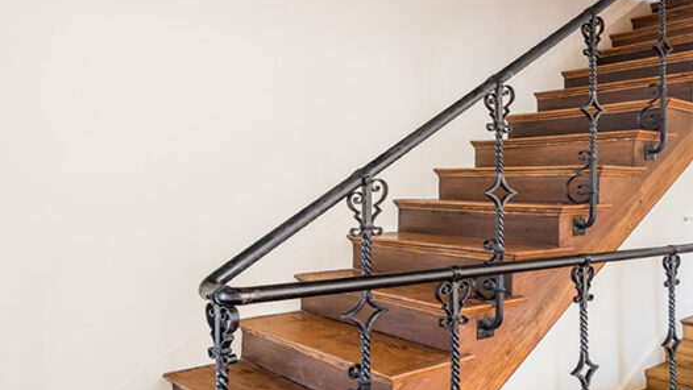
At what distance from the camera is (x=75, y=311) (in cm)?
266

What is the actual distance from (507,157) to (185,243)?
1.62 meters

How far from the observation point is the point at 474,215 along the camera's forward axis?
2.72 m

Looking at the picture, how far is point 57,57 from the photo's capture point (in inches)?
104

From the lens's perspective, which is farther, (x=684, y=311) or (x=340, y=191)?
(x=684, y=311)

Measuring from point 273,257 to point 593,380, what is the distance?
2.82 meters

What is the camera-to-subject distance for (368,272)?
2028mm

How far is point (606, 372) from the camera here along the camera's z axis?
4.53 meters

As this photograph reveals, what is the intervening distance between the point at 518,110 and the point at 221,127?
6.62 ft

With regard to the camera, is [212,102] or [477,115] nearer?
[212,102]

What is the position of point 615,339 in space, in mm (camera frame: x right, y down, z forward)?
(2134, 1147, 4600)

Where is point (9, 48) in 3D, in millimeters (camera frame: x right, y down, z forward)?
(-1209, -541, 2579)

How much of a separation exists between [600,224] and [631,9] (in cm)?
291

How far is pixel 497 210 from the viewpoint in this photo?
2166 mm

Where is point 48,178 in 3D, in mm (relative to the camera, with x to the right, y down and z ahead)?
(-1107, -61, 2629)

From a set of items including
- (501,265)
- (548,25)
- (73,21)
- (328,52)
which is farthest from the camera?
(548,25)

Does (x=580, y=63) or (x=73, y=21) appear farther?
(x=580, y=63)

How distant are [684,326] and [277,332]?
12.7 ft

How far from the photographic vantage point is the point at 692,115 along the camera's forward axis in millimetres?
2828

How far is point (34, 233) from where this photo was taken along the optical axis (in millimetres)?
2610

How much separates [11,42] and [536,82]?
290cm

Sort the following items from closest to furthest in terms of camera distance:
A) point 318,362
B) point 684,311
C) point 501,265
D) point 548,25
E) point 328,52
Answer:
point 501,265 → point 318,362 → point 328,52 → point 548,25 → point 684,311

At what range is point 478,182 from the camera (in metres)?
3.04
